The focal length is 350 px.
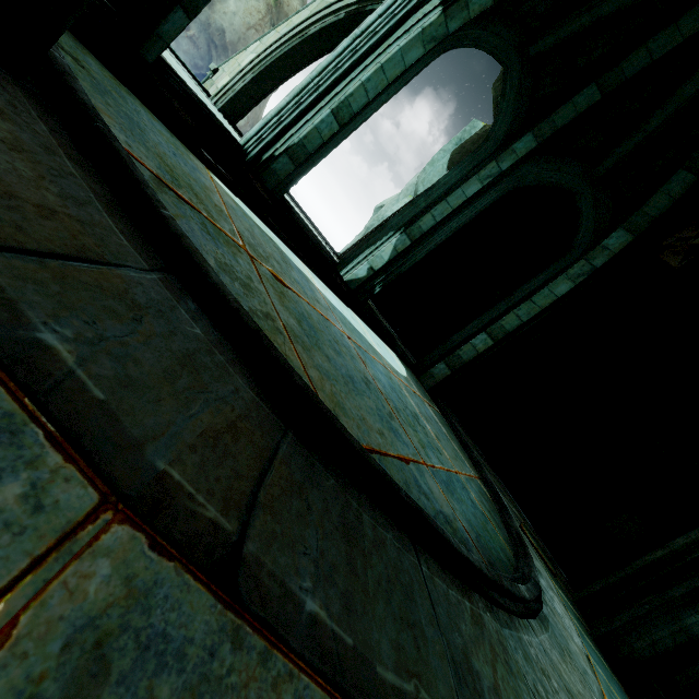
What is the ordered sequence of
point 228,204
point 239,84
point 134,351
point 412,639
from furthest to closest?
point 239,84, point 228,204, point 412,639, point 134,351

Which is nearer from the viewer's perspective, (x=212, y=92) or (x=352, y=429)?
(x=352, y=429)

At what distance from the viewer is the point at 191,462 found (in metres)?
0.75

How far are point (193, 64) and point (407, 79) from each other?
45312 mm

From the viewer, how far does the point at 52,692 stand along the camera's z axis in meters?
0.38

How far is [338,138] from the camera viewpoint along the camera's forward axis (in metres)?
7.61

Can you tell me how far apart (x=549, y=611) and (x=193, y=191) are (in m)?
4.63

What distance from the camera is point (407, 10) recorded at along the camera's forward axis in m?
6.55

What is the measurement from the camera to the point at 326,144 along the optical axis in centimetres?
751

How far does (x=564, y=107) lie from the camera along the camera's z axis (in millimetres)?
7516

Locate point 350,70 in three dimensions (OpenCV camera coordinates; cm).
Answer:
(1, -545, 683)

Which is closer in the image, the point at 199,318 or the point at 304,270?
the point at 199,318

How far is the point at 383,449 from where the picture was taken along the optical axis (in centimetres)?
229

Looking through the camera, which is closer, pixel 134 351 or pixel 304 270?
pixel 134 351

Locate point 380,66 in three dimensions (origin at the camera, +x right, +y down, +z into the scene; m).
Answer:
(0.60, -5.45, 6.72)

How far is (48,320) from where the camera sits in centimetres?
68

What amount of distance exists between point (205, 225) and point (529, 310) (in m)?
7.75

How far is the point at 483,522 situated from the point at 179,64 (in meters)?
10.5

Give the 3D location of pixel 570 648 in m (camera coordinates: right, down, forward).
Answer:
(1.86, 2.51, 2.94)

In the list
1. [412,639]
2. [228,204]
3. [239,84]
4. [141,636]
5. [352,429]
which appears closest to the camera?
[141,636]

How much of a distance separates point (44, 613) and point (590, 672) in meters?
4.31

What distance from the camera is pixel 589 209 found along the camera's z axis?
27.0ft

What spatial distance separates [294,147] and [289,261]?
4547 millimetres
